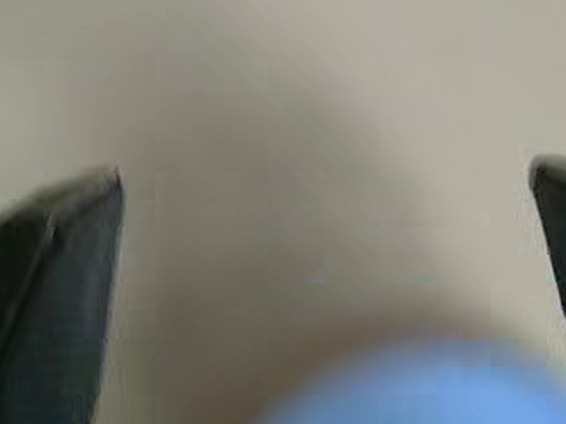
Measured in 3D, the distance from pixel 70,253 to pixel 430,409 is 140 mm.
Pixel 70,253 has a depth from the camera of 75 mm.
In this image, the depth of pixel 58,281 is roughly 71 mm.
